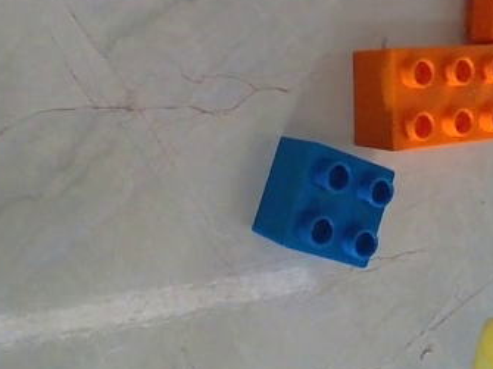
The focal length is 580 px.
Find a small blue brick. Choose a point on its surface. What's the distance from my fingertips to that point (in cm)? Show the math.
Where the fingertips would meet: pixel (189, 351), depth ≈ 9.3 cm
Small blue brick: pixel (323, 200), depth ≈ 16.8 cm
Ahead = object depth - fingertip depth = 16.8 - 9.3 = 7.5 cm
Right of the fingertips ≈ 4.0 cm
Down from the fingertips ≈ -1.5 cm
Distance = √(ahead² + right² + down²) = √(7.5² + 4.0² + (-1.5)²) = 8.6 cm
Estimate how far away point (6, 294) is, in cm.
15.6
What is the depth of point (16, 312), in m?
0.157
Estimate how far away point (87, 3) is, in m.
0.158
